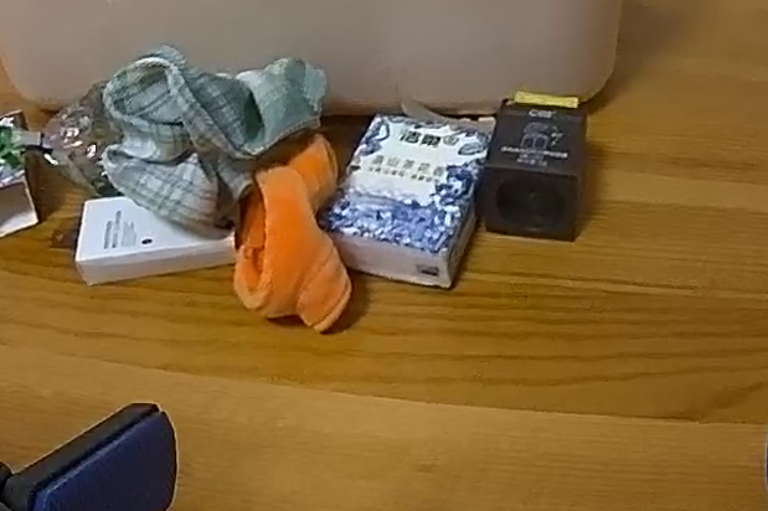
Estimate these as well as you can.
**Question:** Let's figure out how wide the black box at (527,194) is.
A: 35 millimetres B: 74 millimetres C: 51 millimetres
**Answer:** A

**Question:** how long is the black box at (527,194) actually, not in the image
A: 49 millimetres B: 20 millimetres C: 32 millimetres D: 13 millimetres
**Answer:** A

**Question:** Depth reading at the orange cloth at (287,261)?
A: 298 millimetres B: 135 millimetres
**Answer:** A

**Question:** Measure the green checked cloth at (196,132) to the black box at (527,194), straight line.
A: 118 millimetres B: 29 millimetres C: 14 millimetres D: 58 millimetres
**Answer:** A

